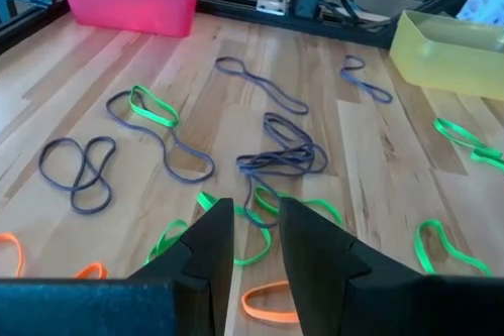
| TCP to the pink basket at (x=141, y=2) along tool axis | 39.0 cm |
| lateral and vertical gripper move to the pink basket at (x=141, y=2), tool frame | 13.2 cm left / 10.2 cm up |
